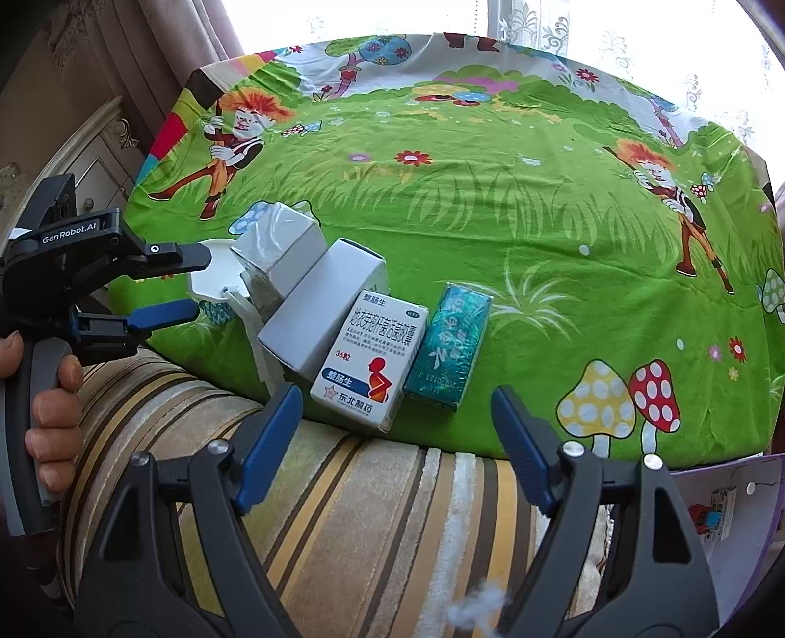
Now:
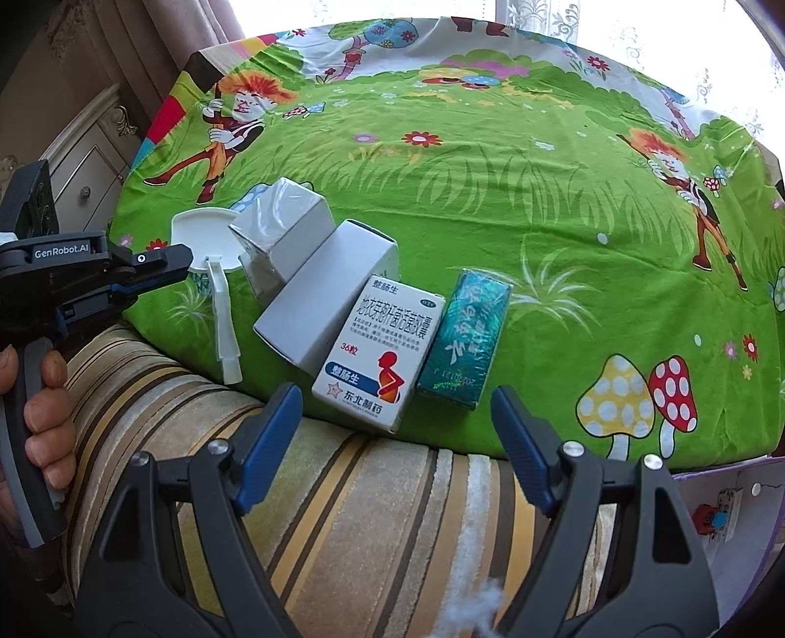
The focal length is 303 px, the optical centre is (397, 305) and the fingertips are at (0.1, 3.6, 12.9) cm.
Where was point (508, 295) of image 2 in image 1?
[489, 306]
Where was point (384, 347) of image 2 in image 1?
[373, 353]
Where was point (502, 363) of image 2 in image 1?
[485, 369]
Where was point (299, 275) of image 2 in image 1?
[295, 291]
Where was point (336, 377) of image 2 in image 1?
[332, 380]
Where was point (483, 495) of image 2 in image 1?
[468, 487]
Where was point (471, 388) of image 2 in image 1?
[453, 391]
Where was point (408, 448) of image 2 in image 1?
[400, 446]
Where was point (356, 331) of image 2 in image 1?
[349, 339]
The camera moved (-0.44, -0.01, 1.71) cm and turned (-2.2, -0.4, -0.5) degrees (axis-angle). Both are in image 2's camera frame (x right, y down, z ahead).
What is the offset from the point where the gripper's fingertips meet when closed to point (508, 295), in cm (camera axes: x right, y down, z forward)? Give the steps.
In image 1: (489, 306)
Lens distortion: too large to triangulate
Depth by eye ≈ 15.5 cm
Right of the camera ≈ 6.0 cm
Down from the camera ≈ -0.5 cm
Offset = (right, down, depth) − fingertips = (6.0, -0.5, 15.5) − (0.1, 3.6, 12.9) = (5.9, -4.1, 2.6) cm
Between the fingers? no
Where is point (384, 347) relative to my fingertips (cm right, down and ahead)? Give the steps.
In image 1: (373, 353)
Lens distortion: small
Without the rotation = (373, 353) rotated by (2.2, 0.4, 0.5) degrees = (375, 341)
Parallax in x = 375 − 384 = -9 px, too small to triangulate
Depth by eye ≈ 13.7 cm
Right of the camera = (x − centre x) × depth ÷ focal length = (384 − 397) × 13.7 ÷ 303 = -0.6 cm
Down from the camera = (y − centre y) × depth ÷ focal length = (347 − 305) × 13.7 ÷ 303 = 1.9 cm
Offset = (right, down, depth) − fingertips = (-0.6, 1.9, 13.7) − (0.1, 3.6, 12.9) = (-0.7, -1.7, 0.8) cm
Between the fingers? maybe
